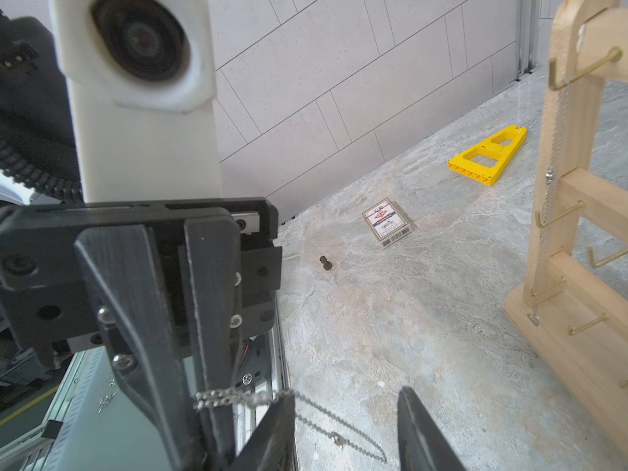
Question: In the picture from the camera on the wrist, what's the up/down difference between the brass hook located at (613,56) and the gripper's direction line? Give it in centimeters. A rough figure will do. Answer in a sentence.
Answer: Viewed through the wrist-mounted camera, the brass hook located at (613,56) is displaced vertically from the gripper's boresight by 10 centimetres up.

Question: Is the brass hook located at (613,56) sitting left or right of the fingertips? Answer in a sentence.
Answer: From the hand's current position, the brass hook located at (613,56) is to the right.

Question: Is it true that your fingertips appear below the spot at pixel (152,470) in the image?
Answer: No.

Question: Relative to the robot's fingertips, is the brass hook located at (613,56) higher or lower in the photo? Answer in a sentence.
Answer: The brass hook located at (613,56) is higher in the photo.

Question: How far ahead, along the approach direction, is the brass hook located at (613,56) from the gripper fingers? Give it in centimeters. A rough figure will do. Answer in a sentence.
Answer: Measured along the approach axis, the fingertips are short of the brass hook located at (613,56) by 8 centimetres.

